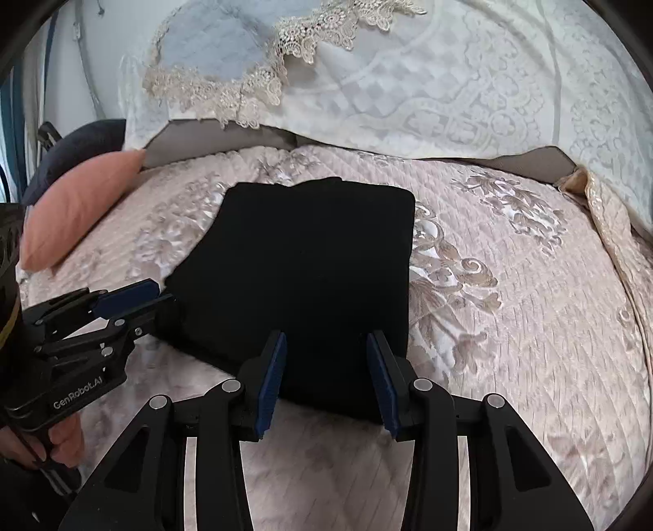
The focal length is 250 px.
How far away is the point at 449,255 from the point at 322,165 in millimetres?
244

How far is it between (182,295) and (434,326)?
196 millimetres

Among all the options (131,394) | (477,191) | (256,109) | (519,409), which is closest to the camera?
(519,409)

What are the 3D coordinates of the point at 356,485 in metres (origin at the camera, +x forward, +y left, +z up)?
(0.099, -0.017, -0.114)

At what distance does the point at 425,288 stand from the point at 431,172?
0.667ft

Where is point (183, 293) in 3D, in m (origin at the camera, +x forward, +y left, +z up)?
(0.185, 0.118, -0.016)

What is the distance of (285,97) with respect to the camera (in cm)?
37.3

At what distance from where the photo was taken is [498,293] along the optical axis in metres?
0.16

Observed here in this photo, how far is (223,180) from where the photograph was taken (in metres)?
0.40

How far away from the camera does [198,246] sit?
8.59 inches

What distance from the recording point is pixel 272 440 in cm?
12.2

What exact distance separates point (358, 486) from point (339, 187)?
0.25 metres

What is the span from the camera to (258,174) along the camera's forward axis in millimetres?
396

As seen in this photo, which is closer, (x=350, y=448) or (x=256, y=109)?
(x=350, y=448)

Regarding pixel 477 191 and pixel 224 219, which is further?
pixel 477 191

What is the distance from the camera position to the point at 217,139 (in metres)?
0.46

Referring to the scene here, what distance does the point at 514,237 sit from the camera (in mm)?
201
